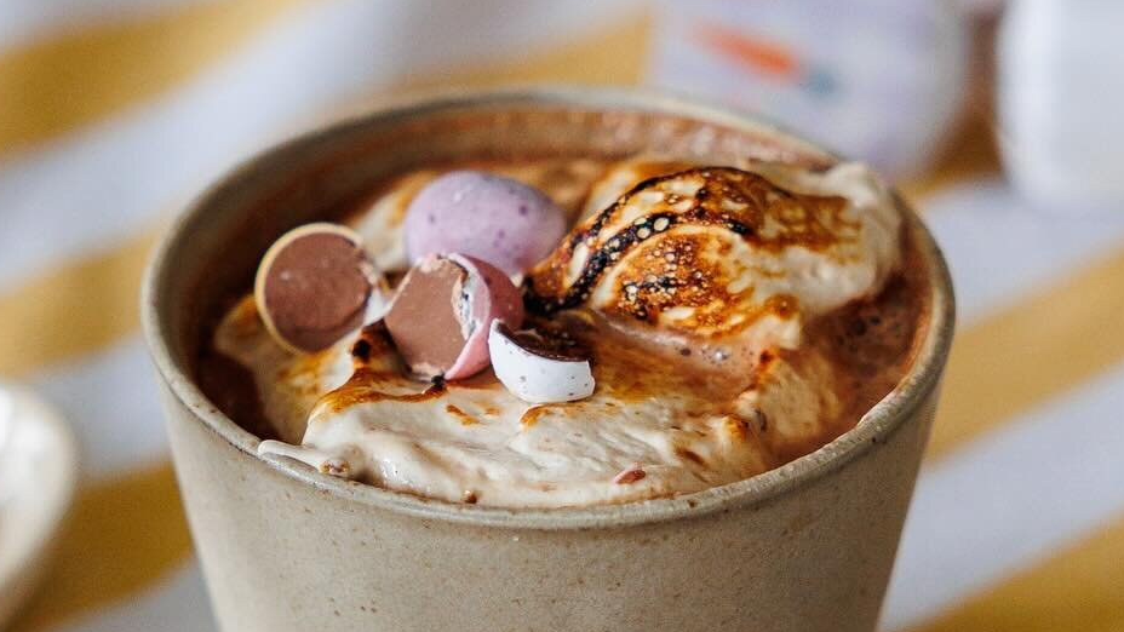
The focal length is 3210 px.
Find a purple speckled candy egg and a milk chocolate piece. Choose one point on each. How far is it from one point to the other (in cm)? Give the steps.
Purple speckled candy egg: at (482, 220), depth: about 36.4 cm
Milk chocolate piece: at (451, 314), depth: about 35.1 cm
Gap in the image plane: about 1.2 cm
Depth gap = 36.4 - 35.1 = 1.3 cm
Straight-line distance = sqrt(gap in the image plane^2 + depth gap^2) = sqrt(1.2^2 + 1.3^2) = 1.8 cm
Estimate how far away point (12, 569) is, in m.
0.415
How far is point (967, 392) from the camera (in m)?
0.481
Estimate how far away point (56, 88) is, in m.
0.531
